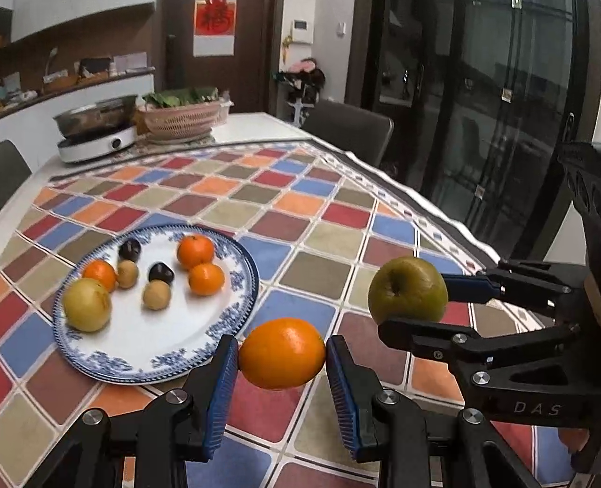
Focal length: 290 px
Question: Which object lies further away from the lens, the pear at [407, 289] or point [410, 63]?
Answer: point [410, 63]

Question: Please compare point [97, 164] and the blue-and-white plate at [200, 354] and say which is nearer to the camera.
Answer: blue-and-white plate at [200, 354]

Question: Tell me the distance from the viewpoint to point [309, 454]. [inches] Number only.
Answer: 6.2

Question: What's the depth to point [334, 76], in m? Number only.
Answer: 1.886

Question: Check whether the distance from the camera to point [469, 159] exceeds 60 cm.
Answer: Yes.

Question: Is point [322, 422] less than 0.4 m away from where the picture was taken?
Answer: Yes.

